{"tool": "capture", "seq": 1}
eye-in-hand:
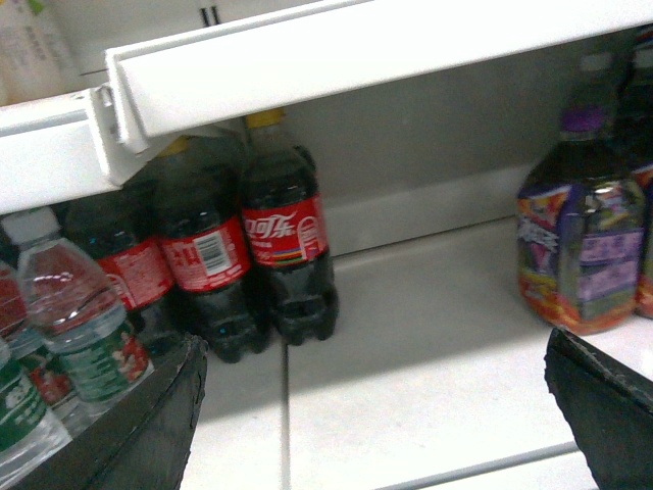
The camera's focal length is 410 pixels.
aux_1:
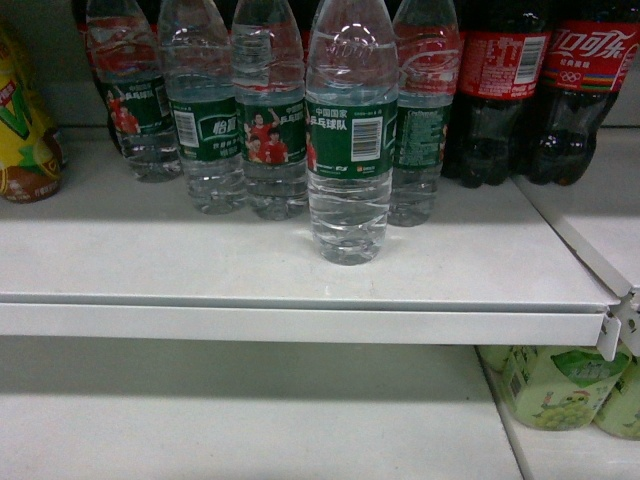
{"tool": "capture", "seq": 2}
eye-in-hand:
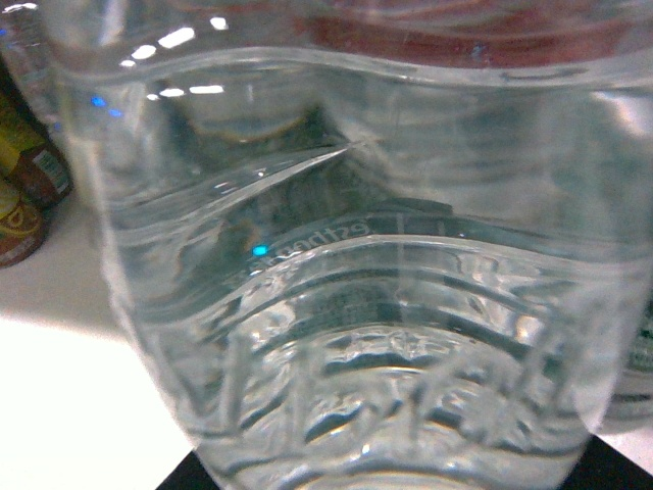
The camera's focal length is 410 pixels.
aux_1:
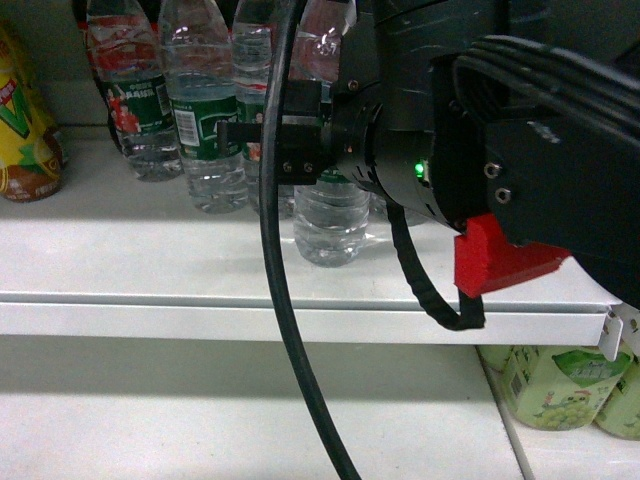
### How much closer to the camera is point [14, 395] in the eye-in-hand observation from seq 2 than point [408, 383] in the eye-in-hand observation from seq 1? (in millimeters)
126 mm.

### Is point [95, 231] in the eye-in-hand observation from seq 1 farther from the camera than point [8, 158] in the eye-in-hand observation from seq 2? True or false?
True.

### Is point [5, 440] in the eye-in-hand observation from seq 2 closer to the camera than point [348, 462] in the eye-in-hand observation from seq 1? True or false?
True.

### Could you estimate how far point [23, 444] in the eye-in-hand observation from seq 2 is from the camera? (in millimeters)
Approximately 219 mm.

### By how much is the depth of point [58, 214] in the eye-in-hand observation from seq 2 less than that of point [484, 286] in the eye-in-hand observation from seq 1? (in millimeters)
112 mm.

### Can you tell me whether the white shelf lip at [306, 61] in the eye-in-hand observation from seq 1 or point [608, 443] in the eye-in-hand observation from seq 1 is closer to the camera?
Point [608, 443] in the eye-in-hand observation from seq 1.

